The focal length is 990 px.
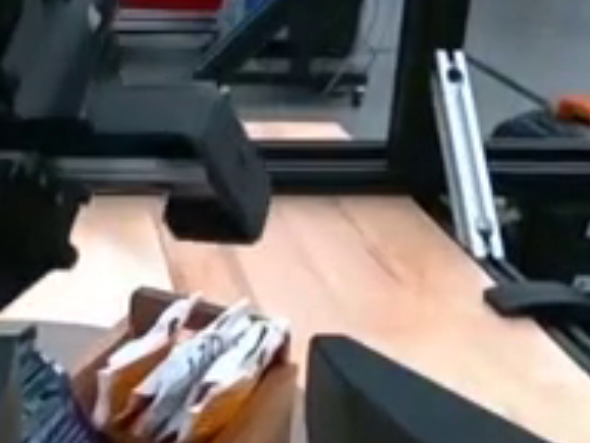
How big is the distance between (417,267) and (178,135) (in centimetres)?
41.3

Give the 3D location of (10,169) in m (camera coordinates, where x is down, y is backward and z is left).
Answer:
(-0.014, -0.256, 0.076)

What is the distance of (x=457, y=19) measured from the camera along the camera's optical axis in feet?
2.36

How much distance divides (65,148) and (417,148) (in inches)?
19.82

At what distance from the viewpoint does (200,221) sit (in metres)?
0.28

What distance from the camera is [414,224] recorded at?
0.71 meters

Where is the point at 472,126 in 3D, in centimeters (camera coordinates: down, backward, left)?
(-6.4, -70.7, -11.4)

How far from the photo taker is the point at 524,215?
0.78m

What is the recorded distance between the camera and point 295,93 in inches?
149.55

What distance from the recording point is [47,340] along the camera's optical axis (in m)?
0.50

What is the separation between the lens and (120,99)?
255mm

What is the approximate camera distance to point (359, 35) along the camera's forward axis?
4.04m

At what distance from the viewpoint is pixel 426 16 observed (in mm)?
714

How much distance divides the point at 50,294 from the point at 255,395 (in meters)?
0.22

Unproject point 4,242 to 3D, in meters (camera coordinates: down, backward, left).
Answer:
(0.006, -0.276, 0.084)

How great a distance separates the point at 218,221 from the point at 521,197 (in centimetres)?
53.2
